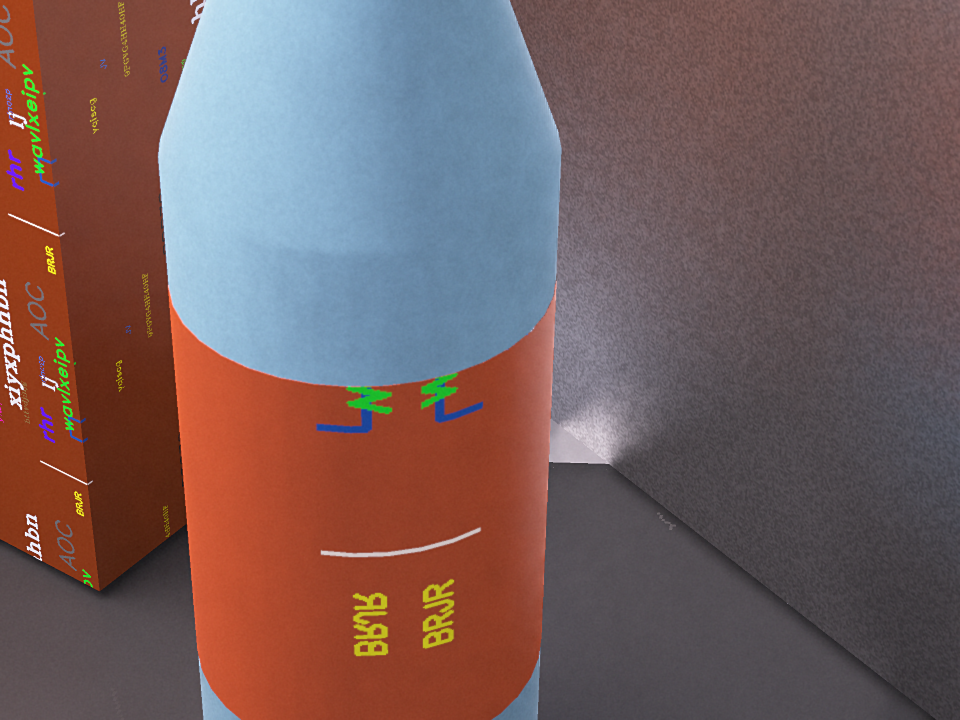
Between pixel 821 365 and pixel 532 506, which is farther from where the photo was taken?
pixel 821 365

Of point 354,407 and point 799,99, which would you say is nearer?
point 354,407

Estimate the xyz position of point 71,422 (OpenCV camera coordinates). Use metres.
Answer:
(-0.079, 0.012, 0.423)

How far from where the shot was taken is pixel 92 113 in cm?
39.3

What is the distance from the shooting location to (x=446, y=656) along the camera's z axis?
349 millimetres

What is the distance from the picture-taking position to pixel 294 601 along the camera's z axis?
0.341 m

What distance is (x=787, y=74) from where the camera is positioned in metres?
0.392

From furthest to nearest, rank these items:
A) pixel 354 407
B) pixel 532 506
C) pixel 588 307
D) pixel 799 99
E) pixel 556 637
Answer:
pixel 588 307
pixel 556 637
pixel 799 99
pixel 532 506
pixel 354 407

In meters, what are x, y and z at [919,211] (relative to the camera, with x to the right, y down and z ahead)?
(0.076, -0.026, 0.376)

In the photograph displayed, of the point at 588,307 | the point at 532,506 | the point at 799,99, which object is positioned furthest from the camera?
the point at 588,307

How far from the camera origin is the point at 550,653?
1.434 feet

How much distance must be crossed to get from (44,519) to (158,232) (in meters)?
0.068

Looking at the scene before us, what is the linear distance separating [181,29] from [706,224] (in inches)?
4.24

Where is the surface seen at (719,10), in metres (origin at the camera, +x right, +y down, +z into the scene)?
(0.044, -0.064, 0.401)

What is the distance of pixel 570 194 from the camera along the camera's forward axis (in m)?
0.461

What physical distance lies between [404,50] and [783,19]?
0.114 meters

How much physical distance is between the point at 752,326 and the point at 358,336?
0.446 ft

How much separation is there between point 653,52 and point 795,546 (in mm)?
103

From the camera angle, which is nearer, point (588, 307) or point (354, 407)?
point (354, 407)

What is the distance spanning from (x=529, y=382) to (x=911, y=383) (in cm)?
9.3

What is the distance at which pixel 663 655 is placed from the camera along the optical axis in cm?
43.7

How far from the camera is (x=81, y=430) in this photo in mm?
423

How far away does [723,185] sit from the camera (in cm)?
41.8
